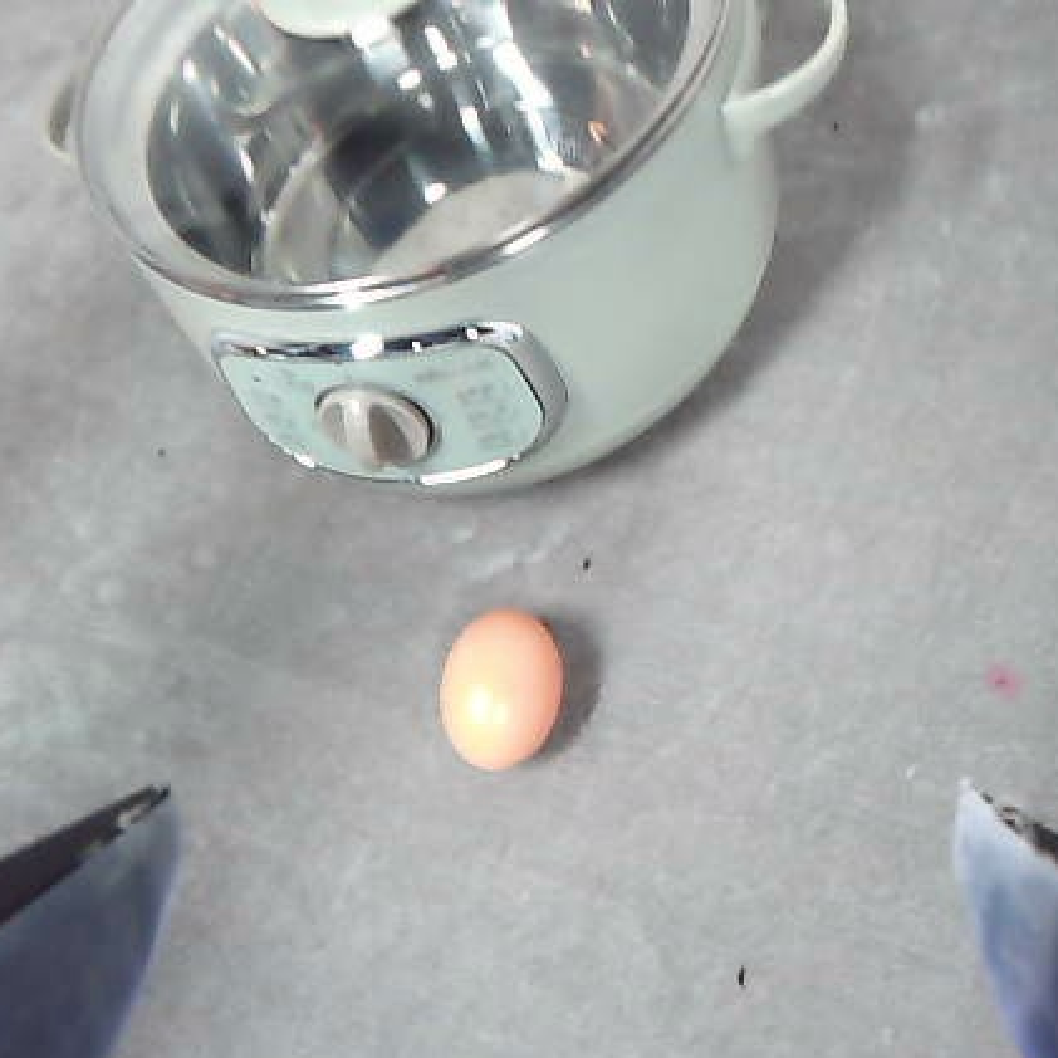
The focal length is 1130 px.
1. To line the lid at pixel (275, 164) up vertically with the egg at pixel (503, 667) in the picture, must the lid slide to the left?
No
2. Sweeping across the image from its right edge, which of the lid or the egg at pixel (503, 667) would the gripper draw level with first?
The egg
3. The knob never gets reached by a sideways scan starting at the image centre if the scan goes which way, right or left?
Right
